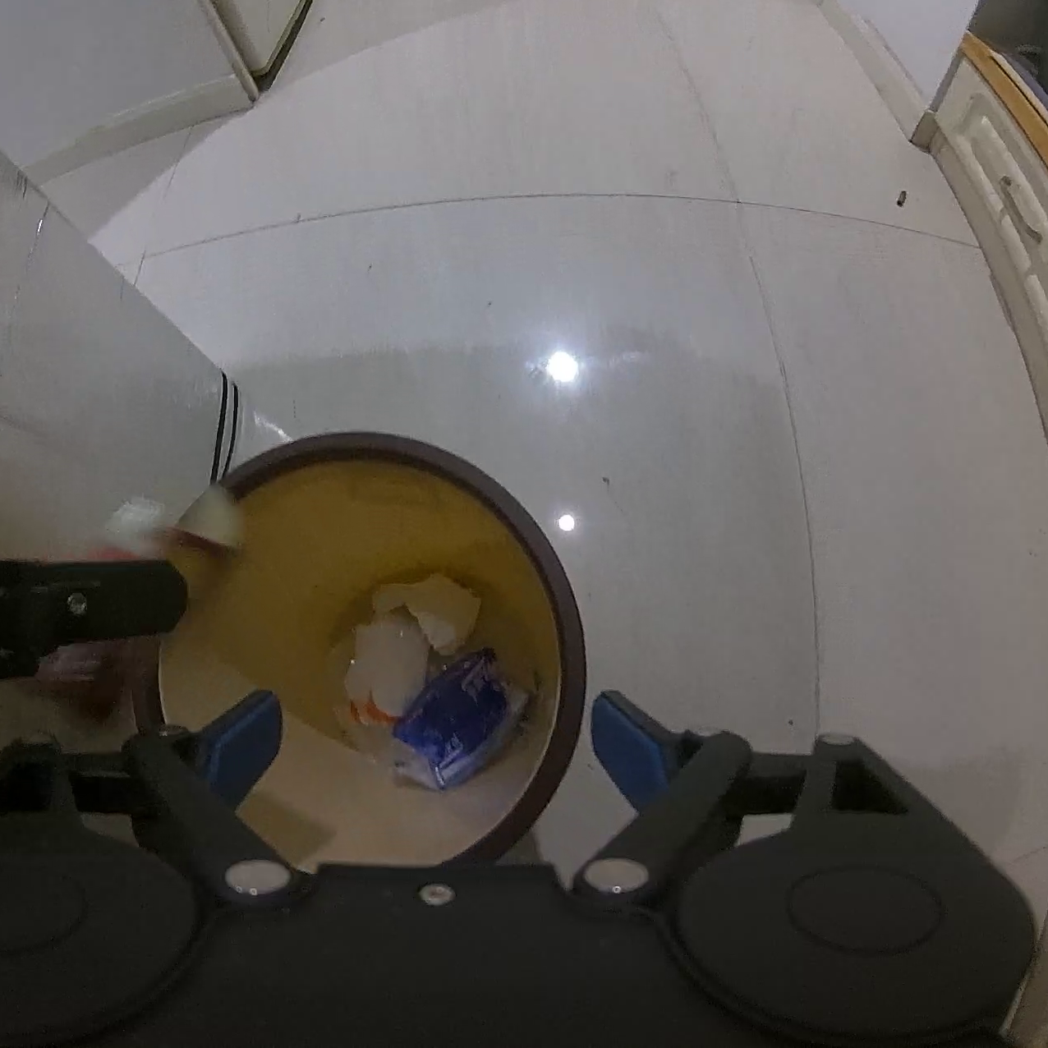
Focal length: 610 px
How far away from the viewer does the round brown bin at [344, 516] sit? Approximately 40.5 centimeters.
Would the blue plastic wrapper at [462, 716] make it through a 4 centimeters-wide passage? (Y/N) N
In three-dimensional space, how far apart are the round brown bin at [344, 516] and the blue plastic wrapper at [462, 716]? I get 20.9 centimeters.
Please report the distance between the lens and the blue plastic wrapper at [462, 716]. 50.7 centimeters or so.
